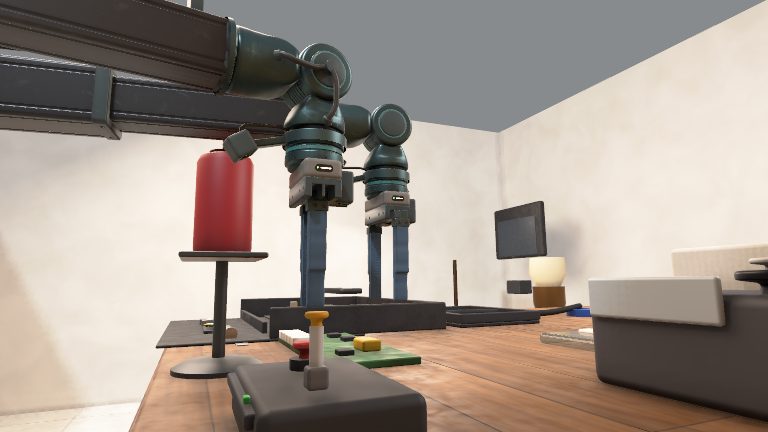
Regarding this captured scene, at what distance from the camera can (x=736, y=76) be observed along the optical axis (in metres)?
2.921

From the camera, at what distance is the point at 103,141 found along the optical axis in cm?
363.2

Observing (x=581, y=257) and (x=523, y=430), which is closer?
(x=523, y=430)

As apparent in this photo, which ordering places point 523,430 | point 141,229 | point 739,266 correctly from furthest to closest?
point 141,229
point 739,266
point 523,430

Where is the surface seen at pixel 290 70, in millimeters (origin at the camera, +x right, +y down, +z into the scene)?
(-95, -148, 457)

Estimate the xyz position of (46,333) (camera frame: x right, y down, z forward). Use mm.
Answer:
(-2490, 867, 3314)

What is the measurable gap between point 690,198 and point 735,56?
3.135 feet

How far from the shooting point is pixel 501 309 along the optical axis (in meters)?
1.719

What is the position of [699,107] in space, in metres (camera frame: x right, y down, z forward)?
(2.198, -0.756, 3.129)

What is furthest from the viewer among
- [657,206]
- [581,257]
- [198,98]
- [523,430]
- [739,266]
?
[581,257]

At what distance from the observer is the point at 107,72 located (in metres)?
0.536

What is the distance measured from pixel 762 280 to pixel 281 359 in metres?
0.752

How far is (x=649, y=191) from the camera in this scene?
344.5cm

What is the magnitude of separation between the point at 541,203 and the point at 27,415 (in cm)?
420.4

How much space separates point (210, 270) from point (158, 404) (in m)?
3.470

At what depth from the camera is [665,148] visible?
3343mm

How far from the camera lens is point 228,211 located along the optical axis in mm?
773

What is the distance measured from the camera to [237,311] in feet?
12.625

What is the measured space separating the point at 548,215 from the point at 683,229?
133.4cm

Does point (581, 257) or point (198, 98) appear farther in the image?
point (581, 257)

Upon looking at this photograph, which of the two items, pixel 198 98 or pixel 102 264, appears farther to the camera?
pixel 102 264

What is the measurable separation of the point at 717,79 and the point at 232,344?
11.410 feet

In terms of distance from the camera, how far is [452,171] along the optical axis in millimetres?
4901
